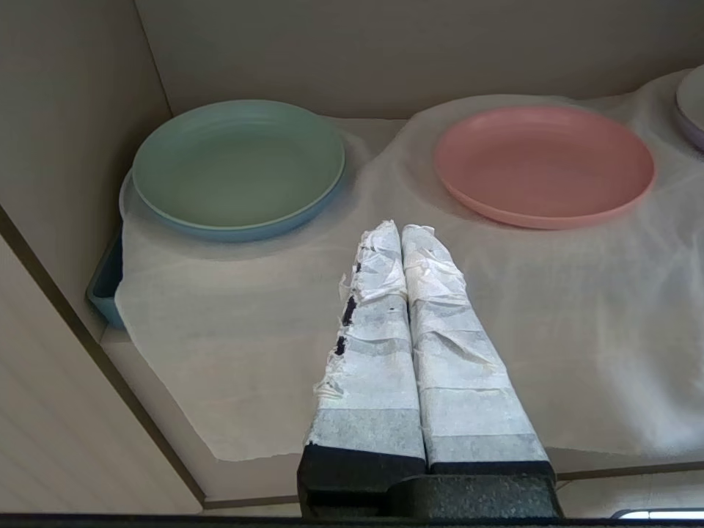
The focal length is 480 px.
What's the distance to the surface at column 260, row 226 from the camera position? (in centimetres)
It's about 39.0 centimetres away.
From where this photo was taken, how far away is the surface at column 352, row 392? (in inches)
Somewhere near 3.2 inches.
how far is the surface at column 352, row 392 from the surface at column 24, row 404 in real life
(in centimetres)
Around 50.9 centimetres.
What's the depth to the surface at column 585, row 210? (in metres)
Roughly 0.420 metres from the viewpoint.
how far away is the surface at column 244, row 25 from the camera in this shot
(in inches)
22.9 inches.
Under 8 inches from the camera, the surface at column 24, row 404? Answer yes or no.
no
